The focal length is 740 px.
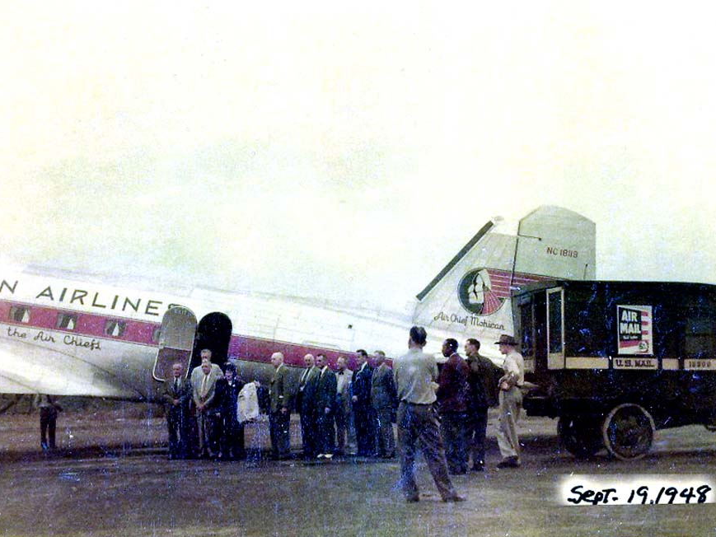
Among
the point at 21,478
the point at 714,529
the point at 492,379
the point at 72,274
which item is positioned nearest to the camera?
the point at 714,529

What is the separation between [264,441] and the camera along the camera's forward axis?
49.6 ft

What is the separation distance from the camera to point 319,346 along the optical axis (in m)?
12.5

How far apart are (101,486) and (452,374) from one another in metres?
4.36

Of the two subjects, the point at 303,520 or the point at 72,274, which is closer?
the point at 303,520

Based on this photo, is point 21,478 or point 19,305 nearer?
point 21,478

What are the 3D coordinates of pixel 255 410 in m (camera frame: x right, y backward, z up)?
(-1.62, -11.73, -2.25)

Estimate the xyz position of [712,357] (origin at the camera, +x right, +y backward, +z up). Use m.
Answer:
(5.07, -10.50, -1.27)

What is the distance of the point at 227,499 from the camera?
308 inches

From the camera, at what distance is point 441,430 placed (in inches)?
389

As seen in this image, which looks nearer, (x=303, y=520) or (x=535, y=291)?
(x=303, y=520)

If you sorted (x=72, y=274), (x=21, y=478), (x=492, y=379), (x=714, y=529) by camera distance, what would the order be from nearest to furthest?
1. (x=714, y=529)
2. (x=21, y=478)
3. (x=492, y=379)
4. (x=72, y=274)

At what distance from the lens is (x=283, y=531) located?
22.0 ft

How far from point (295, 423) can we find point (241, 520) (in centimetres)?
1417

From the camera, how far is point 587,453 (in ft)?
35.0

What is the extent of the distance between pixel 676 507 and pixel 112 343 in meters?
9.08

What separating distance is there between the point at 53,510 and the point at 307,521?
252cm

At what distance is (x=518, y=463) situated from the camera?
1000cm

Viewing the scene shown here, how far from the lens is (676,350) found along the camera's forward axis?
10324mm

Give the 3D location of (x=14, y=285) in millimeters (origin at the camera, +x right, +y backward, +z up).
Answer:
(-5833, -12652, -288)

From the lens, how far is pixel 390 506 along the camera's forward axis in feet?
24.9

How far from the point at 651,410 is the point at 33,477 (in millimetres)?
8154

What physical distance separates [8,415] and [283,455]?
13252mm
